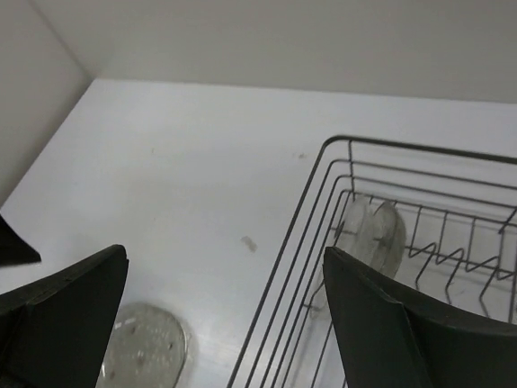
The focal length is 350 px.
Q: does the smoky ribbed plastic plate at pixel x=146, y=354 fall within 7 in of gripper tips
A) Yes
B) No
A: B) No
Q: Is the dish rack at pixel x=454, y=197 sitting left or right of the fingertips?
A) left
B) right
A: B) right
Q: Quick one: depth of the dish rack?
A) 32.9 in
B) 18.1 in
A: B) 18.1 in
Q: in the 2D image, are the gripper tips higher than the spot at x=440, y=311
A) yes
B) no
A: A) yes
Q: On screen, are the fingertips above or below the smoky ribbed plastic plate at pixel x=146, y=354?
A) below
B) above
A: B) above
